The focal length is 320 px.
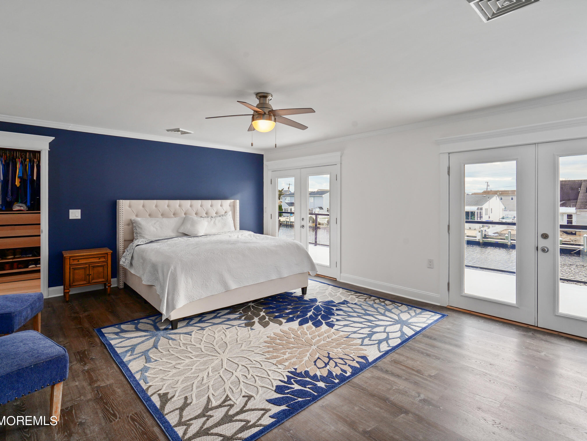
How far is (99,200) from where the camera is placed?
188 inches

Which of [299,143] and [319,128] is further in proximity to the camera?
[299,143]

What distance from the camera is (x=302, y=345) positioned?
3010mm

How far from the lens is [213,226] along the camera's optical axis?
5.54m

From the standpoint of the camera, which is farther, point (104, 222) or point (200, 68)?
point (104, 222)

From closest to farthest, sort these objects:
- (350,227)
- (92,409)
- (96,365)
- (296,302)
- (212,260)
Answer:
(92,409) → (96,365) → (212,260) → (296,302) → (350,227)

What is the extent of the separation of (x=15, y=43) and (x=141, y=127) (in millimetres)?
2474

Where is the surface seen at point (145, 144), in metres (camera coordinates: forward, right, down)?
(5.17, -2.46, -1.26)

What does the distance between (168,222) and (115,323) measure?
2007 mm

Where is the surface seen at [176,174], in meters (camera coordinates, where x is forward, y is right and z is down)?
(5.56, -2.08, -0.82)

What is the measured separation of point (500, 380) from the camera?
2452 mm

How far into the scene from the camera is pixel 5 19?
1.88 m

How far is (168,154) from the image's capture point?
5448mm

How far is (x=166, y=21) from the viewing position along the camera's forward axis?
191 cm

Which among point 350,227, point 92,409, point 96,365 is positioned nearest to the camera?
point 92,409

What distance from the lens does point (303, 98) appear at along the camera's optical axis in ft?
11.0

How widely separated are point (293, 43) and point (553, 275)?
3444 millimetres

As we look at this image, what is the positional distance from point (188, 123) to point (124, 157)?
4.64ft

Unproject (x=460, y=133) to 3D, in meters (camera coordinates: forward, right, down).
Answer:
(3.97, 2.06, -1.08)

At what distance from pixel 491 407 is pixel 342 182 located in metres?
3.74

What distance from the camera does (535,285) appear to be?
348 cm

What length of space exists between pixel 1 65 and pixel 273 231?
484 cm
